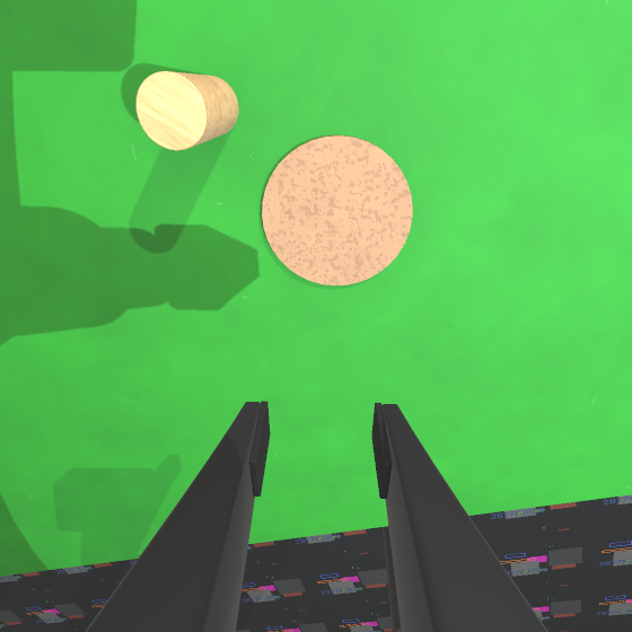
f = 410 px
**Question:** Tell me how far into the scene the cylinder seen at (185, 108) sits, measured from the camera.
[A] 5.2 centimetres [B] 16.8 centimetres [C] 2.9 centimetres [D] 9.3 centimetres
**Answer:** B

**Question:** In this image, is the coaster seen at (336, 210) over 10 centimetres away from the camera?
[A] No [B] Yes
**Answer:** B

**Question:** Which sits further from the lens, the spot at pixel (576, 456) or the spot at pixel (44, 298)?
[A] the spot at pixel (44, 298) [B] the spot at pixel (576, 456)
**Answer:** B

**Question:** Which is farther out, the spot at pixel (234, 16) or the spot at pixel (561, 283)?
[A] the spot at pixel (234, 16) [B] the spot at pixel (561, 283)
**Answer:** B

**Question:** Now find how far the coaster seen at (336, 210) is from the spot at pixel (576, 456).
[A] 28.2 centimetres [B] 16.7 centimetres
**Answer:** A

